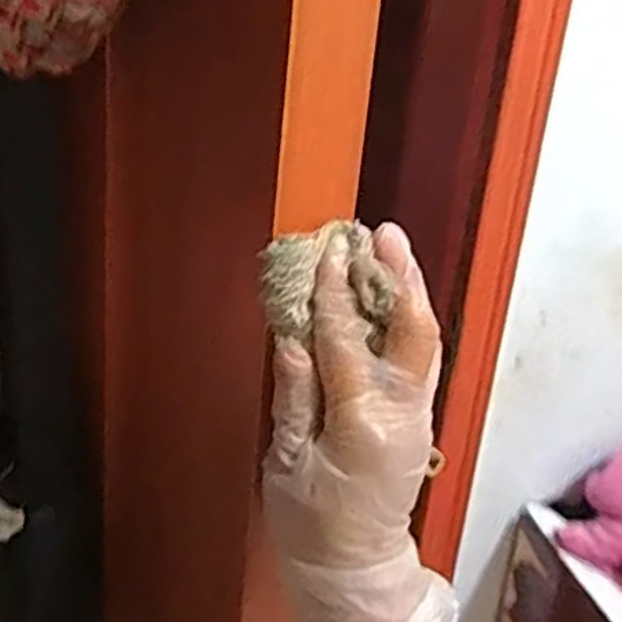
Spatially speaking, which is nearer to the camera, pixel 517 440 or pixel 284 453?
pixel 284 453

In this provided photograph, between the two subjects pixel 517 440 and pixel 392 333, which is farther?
pixel 517 440

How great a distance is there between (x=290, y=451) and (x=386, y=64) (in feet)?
3.445

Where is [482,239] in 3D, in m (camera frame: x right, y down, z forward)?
(0.238, -0.111, 1.199)

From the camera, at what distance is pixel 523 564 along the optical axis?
1466 mm

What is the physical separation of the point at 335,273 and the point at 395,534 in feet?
0.346

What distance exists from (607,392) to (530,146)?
1.506 ft

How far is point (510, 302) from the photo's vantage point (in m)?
1.283

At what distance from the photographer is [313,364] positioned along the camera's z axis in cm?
31.5

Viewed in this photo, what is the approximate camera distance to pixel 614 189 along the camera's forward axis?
1.247 m

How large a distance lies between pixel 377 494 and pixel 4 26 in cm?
25.2

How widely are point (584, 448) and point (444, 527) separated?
263 millimetres

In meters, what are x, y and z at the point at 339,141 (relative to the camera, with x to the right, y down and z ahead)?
(0.010, -0.069, 0.313)

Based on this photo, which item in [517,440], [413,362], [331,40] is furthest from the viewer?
[517,440]

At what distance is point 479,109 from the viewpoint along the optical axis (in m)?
1.153

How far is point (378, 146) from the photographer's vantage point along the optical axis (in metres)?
1.276

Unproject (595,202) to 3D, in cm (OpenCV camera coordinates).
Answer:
(40.8, -17.0, 125.3)

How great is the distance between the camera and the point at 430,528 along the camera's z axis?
1432 mm

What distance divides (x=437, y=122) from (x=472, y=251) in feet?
0.654

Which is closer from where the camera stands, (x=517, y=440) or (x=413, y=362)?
(x=413, y=362)

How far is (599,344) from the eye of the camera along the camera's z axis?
1.342m

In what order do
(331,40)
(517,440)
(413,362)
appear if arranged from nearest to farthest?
(331,40) < (413,362) < (517,440)

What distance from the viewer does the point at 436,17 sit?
3.912 feet
